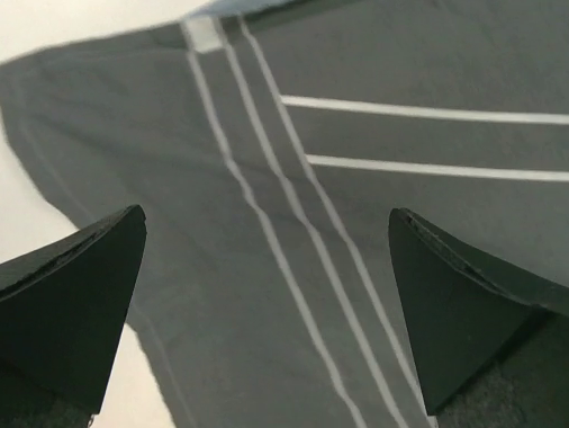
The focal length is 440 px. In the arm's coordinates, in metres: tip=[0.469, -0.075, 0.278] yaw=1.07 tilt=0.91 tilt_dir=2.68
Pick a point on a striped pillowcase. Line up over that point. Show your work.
Striped pillowcase: at (376, 171)
Going straight down, the gripper lands at: (294, 192)
Gap right in the picture ≈ 0.070 m
Gap up in the picture ≈ 0.019 m
Picture right, in the arm's axes = (cos(yaw), sin(yaw)) = (cos(1.07), sin(1.07)) = (0.480, 0.877)
Picture up, in the arm's axes = (-sin(yaw), cos(yaw)) = (-0.877, 0.480)
Move = gap right * picture right + gap up * picture up = 0.070 * (0.480, 0.877) + 0.019 * (-0.877, 0.480) = (0.017, 0.071) m
Target = tip + move = (0.469, -0.075) + (0.017, 0.071) = (0.486, -0.004) m
Distance to move = sqrt(0.017^2 + 0.071^2) = 0.073 m
Already lined up (within 0.02 m)? 0.073 >= 0.02, so no
